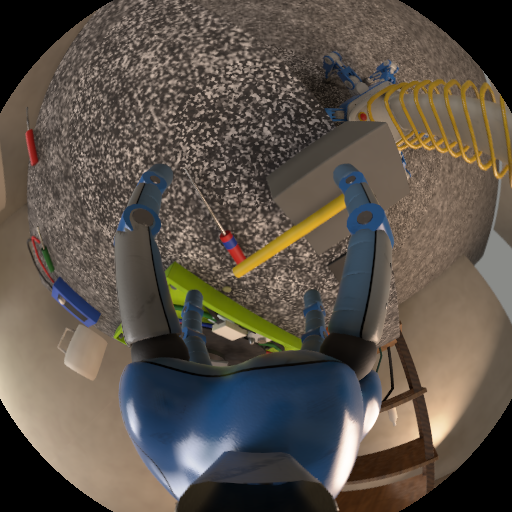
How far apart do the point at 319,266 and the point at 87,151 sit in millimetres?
546

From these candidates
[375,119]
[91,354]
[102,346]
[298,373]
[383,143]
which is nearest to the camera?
[298,373]

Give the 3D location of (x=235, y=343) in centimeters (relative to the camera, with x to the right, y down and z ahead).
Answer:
(-6.7, 28.8, 53.0)

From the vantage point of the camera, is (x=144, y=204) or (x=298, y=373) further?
(x=144, y=204)

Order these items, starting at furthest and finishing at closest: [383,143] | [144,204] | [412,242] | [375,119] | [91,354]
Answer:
[412,242] → [91,354] → [375,119] → [383,143] → [144,204]

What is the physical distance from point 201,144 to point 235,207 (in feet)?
0.385

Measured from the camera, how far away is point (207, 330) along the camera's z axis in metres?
0.472

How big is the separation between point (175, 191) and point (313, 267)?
312mm

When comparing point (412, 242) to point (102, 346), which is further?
point (412, 242)

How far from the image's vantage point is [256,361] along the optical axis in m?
0.032

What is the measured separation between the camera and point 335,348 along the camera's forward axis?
42 millimetres

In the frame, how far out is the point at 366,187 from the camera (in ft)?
0.228

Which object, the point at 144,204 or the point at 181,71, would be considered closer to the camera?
the point at 144,204

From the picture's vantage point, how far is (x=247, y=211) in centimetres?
28.9

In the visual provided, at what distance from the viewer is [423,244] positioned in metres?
1.212

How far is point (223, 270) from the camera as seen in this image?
0.374 meters

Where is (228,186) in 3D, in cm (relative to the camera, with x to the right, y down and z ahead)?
(-4.3, -10.9, 26.0)

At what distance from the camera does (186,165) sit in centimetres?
23.4

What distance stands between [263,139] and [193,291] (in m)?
0.220

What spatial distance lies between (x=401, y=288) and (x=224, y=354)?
2.170 meters

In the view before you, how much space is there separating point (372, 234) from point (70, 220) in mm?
568

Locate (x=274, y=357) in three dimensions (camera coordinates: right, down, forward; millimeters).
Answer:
(4, 21, 32)

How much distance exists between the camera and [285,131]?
0.206 m
